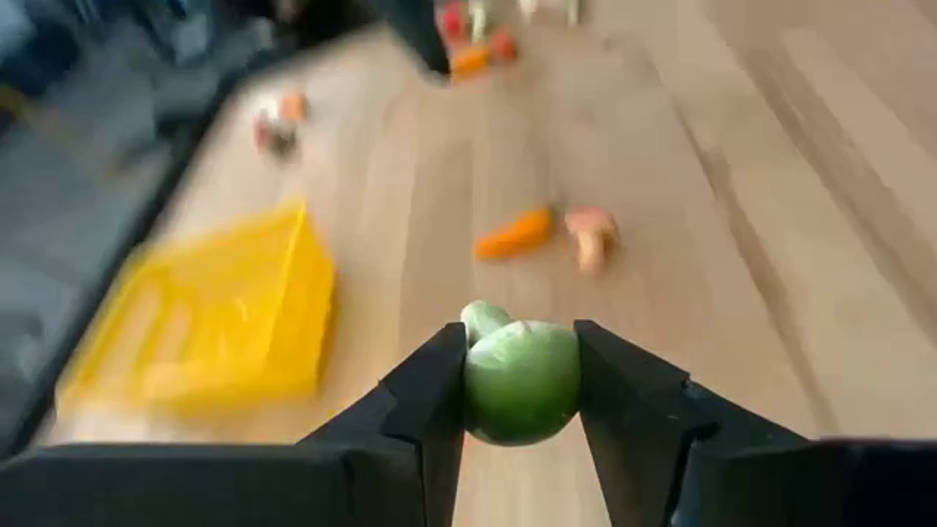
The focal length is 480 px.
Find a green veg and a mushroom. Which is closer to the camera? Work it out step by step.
Green veg: pixel (519, 382), depth ≈ 9.1 cm
Mushroom: pixel (592, 232), depth ≈ 25.2 cm
Depths: 9.1 < 25.2
Closer to the camera: green veg
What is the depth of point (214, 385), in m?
0.256
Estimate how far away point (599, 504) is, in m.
0.190
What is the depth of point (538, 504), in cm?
19.9
